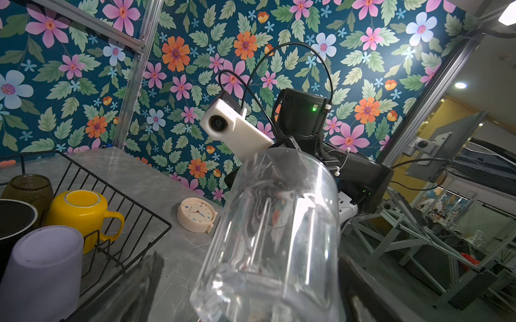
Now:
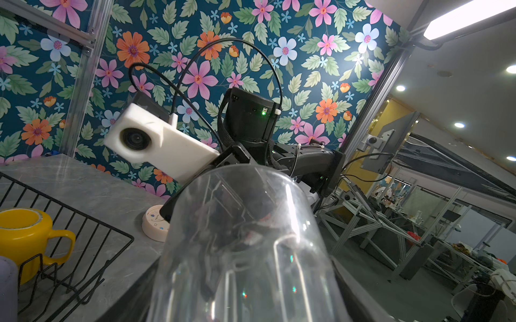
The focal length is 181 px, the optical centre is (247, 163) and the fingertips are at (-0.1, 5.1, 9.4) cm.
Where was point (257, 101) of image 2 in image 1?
[308, 99]
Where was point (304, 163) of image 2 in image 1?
[351, 166]
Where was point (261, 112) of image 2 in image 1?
[311, 109]
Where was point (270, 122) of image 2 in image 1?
[320, 117]
